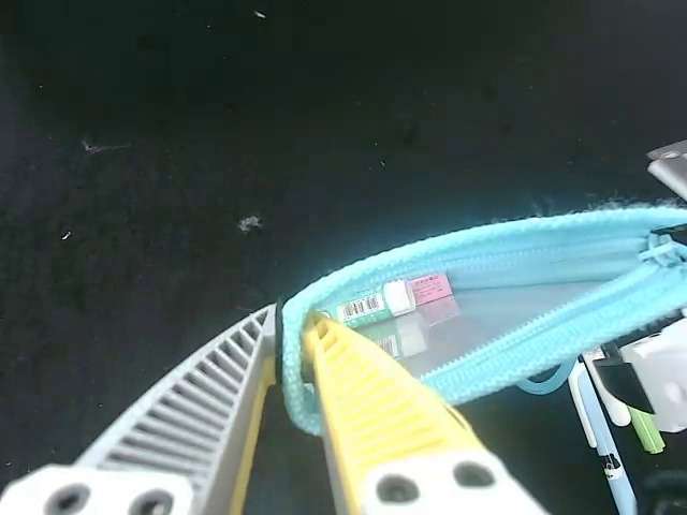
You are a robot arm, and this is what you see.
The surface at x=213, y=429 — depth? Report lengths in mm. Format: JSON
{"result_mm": 92}
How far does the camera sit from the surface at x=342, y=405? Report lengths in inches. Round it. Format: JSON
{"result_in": 4}
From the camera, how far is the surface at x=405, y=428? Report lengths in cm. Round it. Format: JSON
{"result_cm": 9}
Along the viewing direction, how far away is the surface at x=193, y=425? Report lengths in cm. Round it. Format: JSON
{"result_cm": 9}
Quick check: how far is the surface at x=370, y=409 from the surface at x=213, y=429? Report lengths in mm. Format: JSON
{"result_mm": 31}
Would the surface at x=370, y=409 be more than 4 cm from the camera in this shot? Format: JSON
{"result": true}
